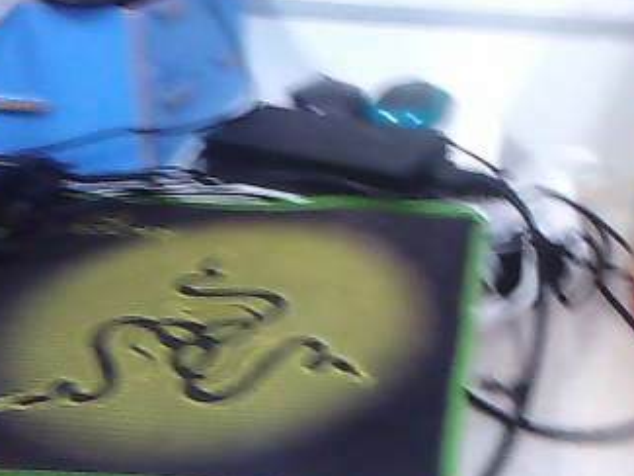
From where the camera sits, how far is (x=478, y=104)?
737 millimetres

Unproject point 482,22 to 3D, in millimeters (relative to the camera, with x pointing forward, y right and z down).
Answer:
(709, 135, -177)

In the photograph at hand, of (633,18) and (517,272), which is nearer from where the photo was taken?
(517,272)

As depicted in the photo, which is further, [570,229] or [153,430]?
[570,229]

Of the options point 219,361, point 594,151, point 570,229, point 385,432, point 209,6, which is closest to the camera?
point 385,432

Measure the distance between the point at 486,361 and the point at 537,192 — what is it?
0.173 metres

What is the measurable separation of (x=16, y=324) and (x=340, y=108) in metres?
0.313

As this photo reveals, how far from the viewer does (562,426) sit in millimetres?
465

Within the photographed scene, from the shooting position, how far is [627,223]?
0.656 meters

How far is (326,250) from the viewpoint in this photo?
50.7cm

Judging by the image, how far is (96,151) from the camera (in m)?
0.611

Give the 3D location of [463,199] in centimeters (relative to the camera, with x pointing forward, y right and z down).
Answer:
(55.3, 9.2, -2.4)

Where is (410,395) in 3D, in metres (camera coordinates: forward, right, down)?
(0.387, 0.041, 0.068)

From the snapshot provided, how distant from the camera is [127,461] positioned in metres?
0.364

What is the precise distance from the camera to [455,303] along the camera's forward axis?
1.467ft

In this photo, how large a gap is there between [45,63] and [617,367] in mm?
406

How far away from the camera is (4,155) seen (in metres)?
0.599

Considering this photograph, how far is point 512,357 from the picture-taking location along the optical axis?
523mm

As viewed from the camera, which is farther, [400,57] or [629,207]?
[400,57]

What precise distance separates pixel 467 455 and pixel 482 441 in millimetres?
13

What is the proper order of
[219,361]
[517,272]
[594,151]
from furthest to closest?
[594,151]
[517,272]
[219,361]

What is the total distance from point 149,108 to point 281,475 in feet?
1.041

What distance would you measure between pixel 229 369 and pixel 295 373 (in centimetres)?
3.0
